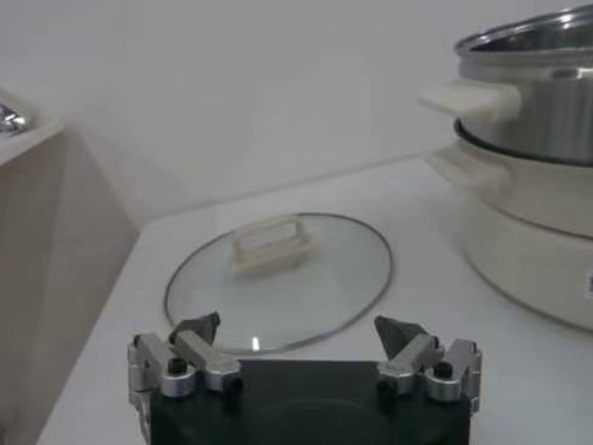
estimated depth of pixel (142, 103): 646 millimeters
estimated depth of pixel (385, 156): 734 millimeters
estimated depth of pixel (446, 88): 334 millimeters
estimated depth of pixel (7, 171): 663 millimeters
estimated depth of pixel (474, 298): 393 millimeters
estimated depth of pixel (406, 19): 634 millimeters
